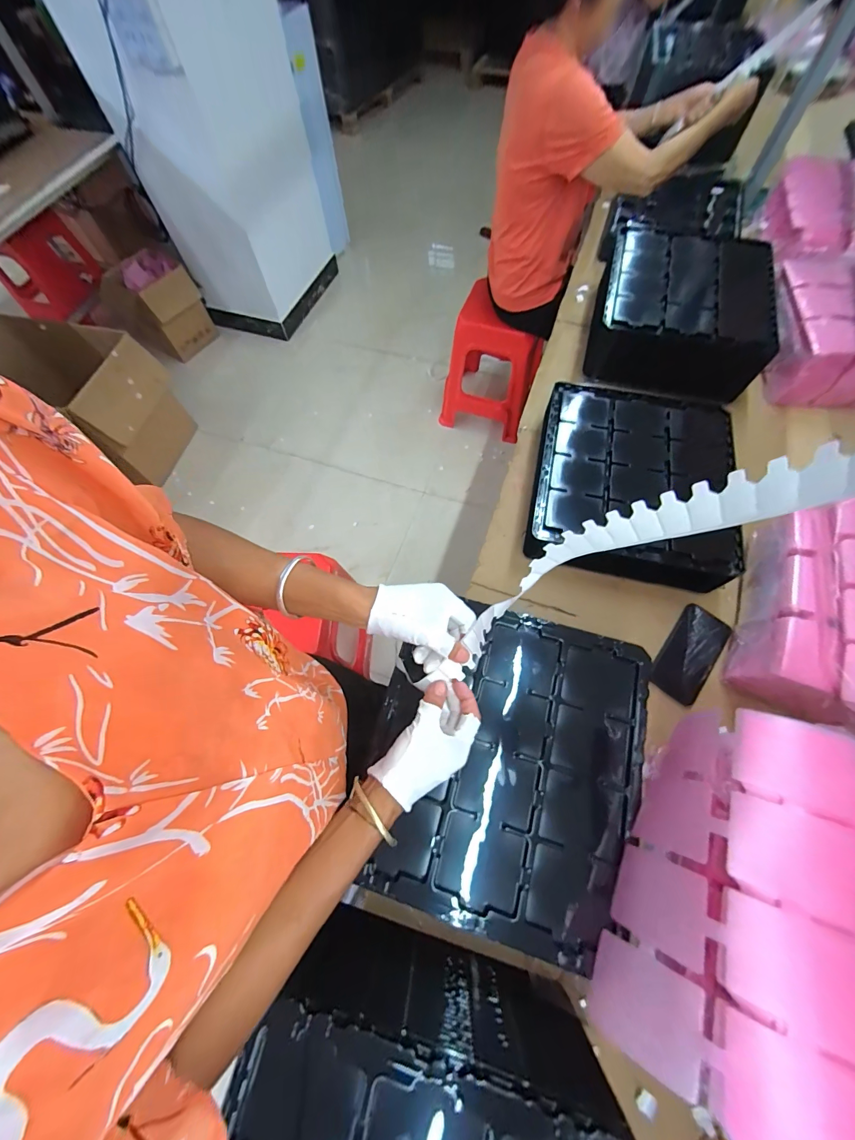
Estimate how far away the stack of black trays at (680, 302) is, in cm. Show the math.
Edges: (595, 301), (778, 332)
Physical size ≈ 43.4 cm
Size in pixels = √((778 - 595)² + (332 - 301)²) = 186 px
Focal length ≈ 380 px
Depth = focal length · physical size / size in pixels = 380 · 43.4 / 186 = 88.7 cm
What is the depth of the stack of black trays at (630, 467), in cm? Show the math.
Edges: (529, 503), (742, 539)
Physical size ≈ 41.5 cm
Size in pixels = √((742 - 529)² + (539 - 503)²) = 216 px
Depth = focal length · physical size / size in pixels = 380 · 41.5 / 216 = 73.0 cm
